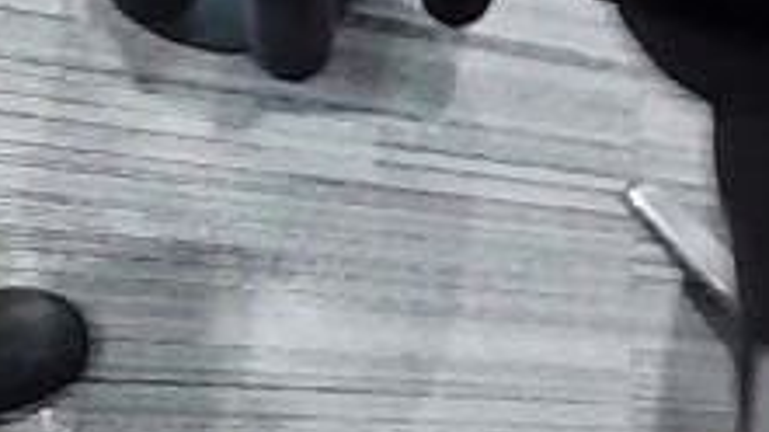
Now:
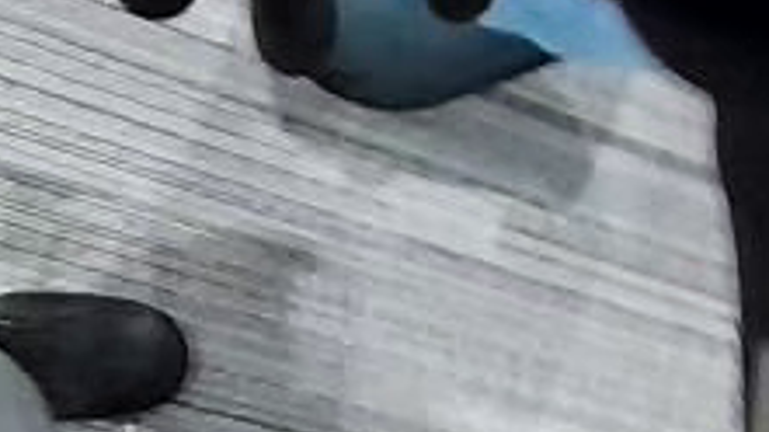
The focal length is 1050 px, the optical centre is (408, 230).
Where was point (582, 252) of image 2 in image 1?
[462, 156]
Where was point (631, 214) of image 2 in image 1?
[502, 110]
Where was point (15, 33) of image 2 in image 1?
out of view
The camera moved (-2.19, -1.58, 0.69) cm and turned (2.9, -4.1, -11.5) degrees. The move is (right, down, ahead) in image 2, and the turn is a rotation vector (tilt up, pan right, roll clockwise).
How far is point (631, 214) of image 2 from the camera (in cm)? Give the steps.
Same point in image 1: (502, 110)
Lens distortion: small
Corrected for the turn = (502, 110) rotated by (-2.9, 4.1, 11.5) degrees = (594, 191)
Parallax in x = 594 - 631 = -37 px
Pixels from centre = 594 - 408 = 186 px
Depth = (focal length · move right - pixels from centre · move ahead) / parallax = (1050 · (-2.19) - 186 · 0.69) / (-37) = (-2299.5 - 128.34) / (-37) = -2427.84 / (-37) = 65.6 cm
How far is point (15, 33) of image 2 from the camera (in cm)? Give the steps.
Same point in image 1: out of view, so can't triangulate
Depth ≈ 53.7 cm
